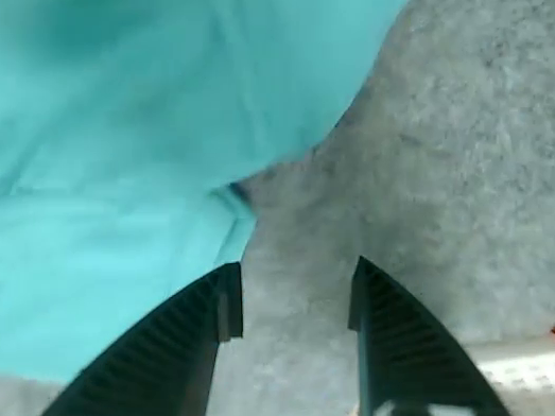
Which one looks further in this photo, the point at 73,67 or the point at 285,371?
the point at 285,371

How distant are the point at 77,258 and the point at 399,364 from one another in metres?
0.138

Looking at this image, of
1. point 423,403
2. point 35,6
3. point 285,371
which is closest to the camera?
point 423,403

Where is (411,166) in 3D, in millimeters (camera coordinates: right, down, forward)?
(50, -16, 180)

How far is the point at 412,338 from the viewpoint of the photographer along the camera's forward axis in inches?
3.93

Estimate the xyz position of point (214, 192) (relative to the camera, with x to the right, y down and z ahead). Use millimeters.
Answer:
(-23, -6, 178)

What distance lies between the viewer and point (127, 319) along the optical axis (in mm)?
203

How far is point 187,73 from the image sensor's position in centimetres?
15.6

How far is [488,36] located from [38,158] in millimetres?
158

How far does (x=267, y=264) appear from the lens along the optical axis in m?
0.196

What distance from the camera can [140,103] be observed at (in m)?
0.160

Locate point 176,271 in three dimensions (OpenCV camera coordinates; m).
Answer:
(-0.041, 0.025, 0.193)

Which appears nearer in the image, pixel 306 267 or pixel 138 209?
pixel 138 209

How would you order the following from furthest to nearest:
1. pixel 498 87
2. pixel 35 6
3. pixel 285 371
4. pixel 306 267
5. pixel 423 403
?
pixel 285 371 → pixel 306 267 → pixel 498 87 → pixel 35 6 → pixel 423 403

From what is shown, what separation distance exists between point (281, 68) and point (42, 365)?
0.164 m

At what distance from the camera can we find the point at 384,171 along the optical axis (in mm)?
180

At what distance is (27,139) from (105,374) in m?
0.104

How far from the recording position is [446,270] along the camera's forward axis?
0.204 m

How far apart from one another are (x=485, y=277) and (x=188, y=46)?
0.502 feet

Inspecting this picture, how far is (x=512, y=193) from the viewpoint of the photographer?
0.189 meters

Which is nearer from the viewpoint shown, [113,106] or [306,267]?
[113,106]

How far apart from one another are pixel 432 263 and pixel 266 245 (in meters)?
0.070

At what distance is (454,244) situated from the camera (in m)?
0.198
